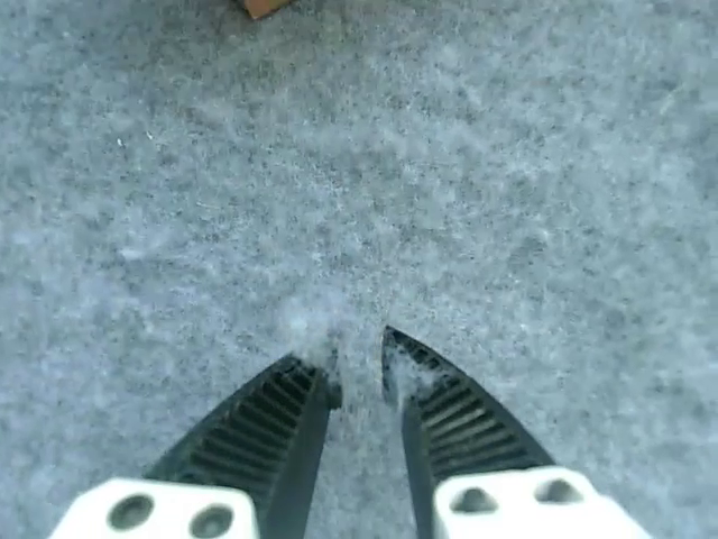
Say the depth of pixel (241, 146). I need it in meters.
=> About 0.140 m.
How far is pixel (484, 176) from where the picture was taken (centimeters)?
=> About 13.6 cm.
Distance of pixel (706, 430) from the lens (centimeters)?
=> About 13.0 cm.
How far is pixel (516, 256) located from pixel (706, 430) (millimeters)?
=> About 65 mm.
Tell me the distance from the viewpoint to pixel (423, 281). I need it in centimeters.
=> About 13.5 cm.
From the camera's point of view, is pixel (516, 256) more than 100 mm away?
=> Yes.
